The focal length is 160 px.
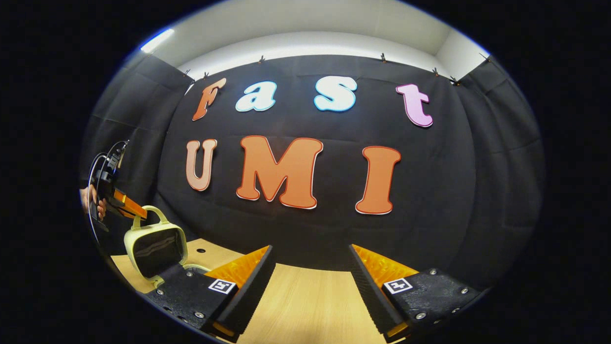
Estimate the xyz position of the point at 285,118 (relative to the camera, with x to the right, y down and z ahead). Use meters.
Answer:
(-0.086, -0.260, 0.641)

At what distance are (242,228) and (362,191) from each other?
571mm

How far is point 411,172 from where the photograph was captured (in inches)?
21.33

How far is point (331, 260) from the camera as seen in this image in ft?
1.972

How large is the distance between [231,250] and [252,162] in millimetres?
573

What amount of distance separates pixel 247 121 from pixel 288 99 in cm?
22.4

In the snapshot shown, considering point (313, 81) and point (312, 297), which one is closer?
point (312, 297)

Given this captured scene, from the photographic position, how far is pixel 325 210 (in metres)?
0.593

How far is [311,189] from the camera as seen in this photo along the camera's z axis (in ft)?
1.961

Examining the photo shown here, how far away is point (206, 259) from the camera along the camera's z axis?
544 millimetres

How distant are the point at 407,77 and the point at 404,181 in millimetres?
631

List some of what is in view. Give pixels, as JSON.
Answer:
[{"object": "lid", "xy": [155, 247]}]

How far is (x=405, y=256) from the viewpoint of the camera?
528 millimetres

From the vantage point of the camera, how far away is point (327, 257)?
60.4 centimetres

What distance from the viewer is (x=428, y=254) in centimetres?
49.2

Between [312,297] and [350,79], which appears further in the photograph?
[350,79]

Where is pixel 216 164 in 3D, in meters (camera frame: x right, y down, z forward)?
(-0.437, -0.045, 0.683)

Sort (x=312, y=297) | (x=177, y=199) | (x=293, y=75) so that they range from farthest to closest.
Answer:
(x=177, y=199) > (x=293, y=75) > (x=312, y=297)
